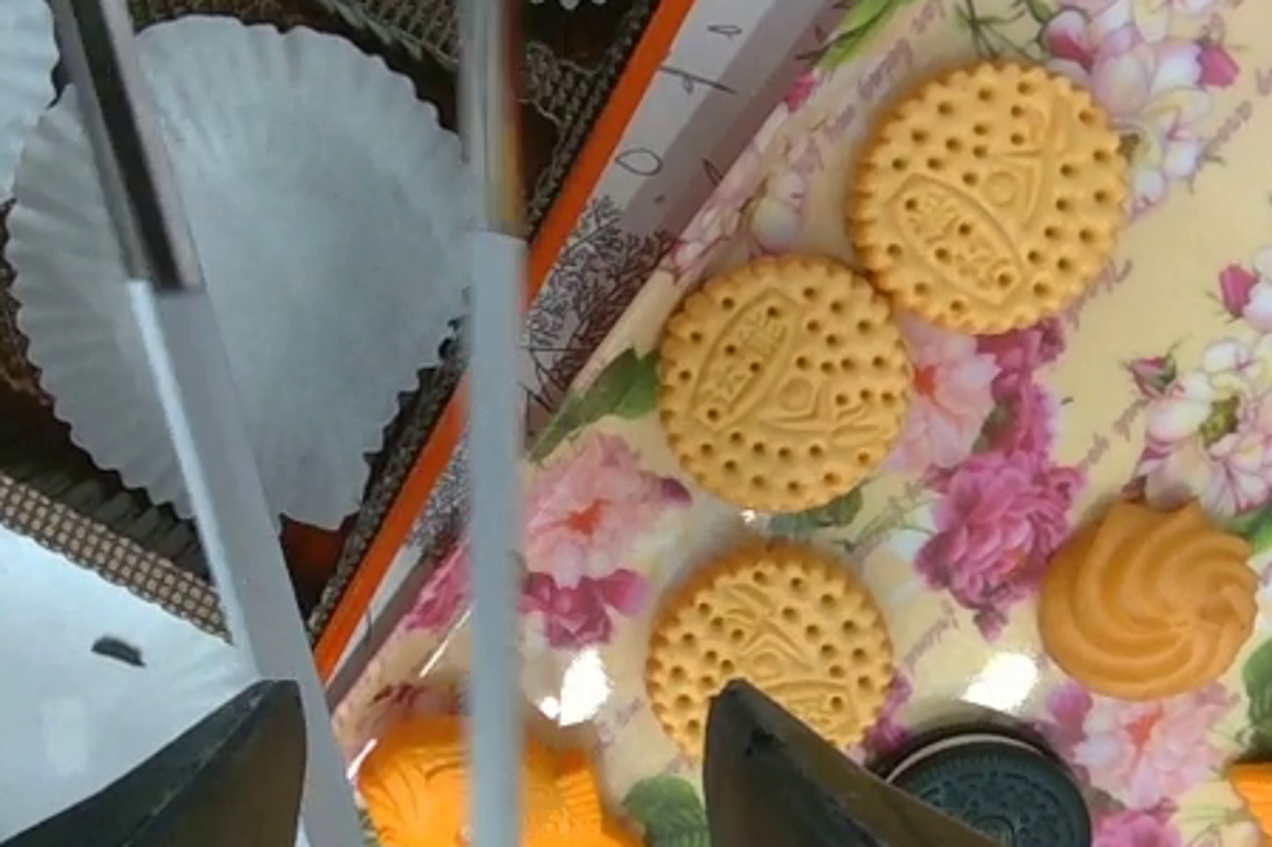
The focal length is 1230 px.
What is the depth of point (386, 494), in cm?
20.5
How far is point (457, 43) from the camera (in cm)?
20.6
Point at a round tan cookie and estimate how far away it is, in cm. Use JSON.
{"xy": [990, 177], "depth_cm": 21.8}
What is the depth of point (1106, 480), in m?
0.24
